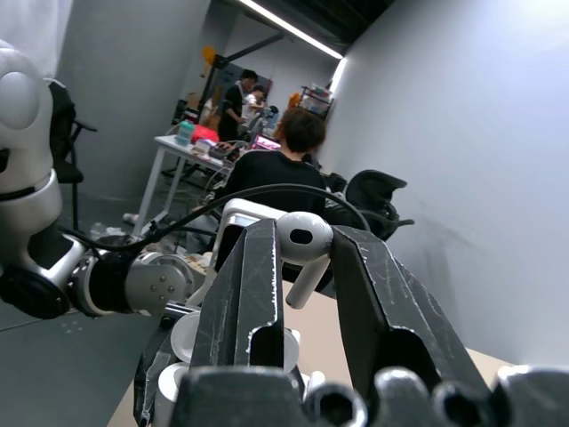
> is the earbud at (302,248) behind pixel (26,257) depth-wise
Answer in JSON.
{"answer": false}
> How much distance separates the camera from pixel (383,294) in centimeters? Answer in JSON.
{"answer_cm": 6.5}
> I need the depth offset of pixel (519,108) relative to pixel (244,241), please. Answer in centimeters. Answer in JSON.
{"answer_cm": 104.6}
